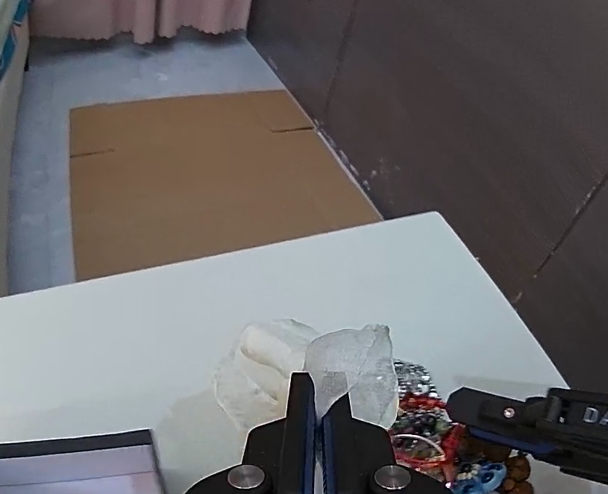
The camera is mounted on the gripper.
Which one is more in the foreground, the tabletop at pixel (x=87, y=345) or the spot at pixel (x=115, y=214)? I'd say the tabletop at pixel (x=87, y=345).
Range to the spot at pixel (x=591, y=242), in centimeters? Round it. It's 60 centimeters away.
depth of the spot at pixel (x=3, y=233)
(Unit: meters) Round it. Approximately 0.66 meters.
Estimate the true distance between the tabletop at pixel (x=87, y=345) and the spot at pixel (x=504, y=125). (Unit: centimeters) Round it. Roughly 72 centimeters.
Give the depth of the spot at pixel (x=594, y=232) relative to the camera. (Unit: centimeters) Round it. I'd estimate 59 centimeters.
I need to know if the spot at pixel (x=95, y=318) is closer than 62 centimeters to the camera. Yes.
